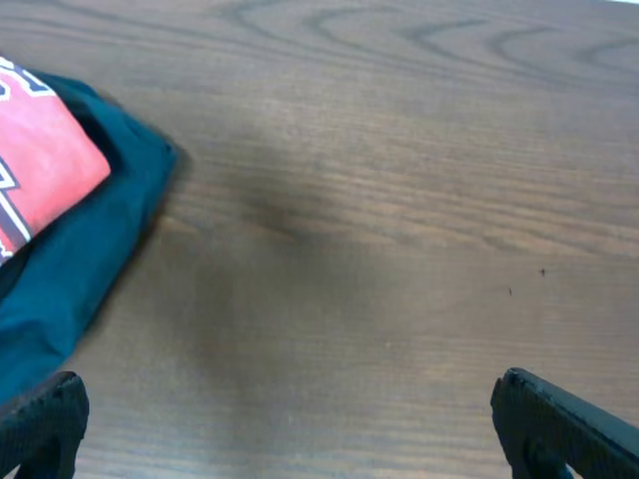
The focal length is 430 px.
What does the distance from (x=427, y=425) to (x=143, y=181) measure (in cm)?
25.9

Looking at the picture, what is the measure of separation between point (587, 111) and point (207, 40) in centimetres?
40.1

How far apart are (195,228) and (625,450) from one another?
314mm

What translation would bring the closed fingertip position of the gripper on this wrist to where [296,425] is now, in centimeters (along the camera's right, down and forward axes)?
(-0.9, 9.4, 20.0)

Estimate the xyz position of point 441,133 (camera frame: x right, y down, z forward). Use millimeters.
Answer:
(116, -102, 423)

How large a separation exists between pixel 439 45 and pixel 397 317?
1.009 ft

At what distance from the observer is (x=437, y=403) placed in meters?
0.318

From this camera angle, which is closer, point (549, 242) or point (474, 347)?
point (474, 347)

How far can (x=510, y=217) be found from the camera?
39.6cm

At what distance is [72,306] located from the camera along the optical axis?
0.819 ft

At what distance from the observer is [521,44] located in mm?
495

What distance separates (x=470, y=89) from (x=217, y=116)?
25.9cm

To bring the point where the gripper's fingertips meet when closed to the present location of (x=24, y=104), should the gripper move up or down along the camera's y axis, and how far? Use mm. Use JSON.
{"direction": "up", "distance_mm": 102}

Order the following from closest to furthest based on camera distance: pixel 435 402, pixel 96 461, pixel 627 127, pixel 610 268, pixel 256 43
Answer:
pixel 96 461 < pixel 435 402 < pixel 610 268 < pixel 256 43 < pixel 627 127

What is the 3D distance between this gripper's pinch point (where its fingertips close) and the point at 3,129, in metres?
0.202

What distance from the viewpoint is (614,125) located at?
46.6 cm

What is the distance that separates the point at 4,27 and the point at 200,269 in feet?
1.033

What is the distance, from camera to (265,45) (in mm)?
433

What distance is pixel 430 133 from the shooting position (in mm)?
421

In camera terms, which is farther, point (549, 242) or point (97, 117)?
point (549, 242)

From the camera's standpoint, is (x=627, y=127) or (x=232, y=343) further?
(x=627, y=127)

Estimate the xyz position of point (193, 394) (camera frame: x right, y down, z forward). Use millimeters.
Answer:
(-87, 107, 291)

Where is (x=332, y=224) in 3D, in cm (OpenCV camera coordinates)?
(1.0, -1.3, 36.3)

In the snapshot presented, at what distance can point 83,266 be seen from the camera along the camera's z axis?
0.255 m

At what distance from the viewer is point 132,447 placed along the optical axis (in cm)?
27.1

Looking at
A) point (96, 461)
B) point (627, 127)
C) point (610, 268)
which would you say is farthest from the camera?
point (627, 127)

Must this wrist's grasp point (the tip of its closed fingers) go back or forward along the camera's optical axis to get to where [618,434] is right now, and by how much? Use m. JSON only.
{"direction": "back", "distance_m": 0.027}
